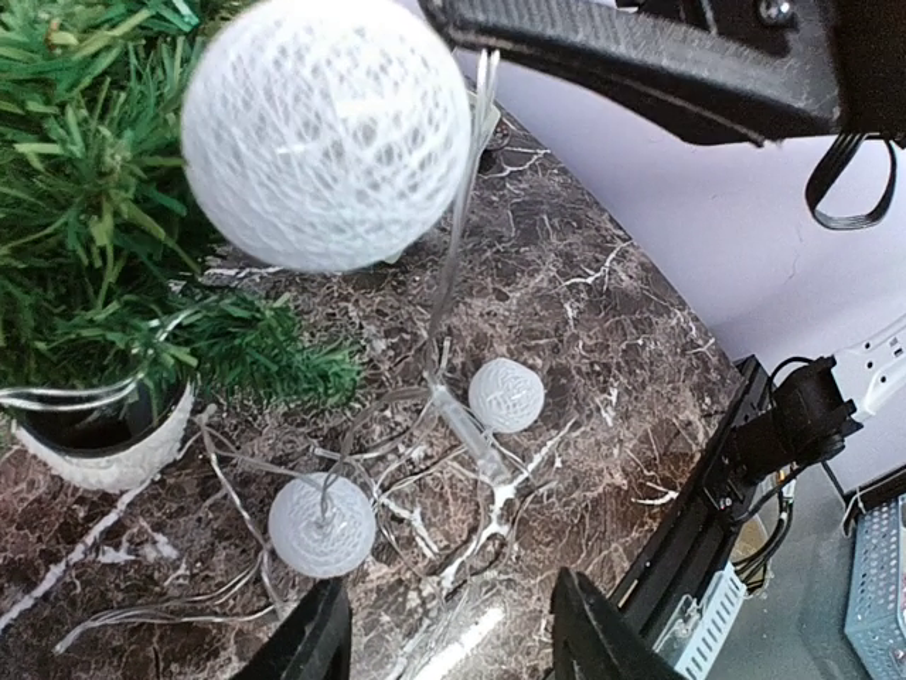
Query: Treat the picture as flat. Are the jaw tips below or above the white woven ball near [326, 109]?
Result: below
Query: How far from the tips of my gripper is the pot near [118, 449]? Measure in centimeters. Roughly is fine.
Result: 15 cm
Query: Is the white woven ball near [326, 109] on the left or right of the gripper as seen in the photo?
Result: left
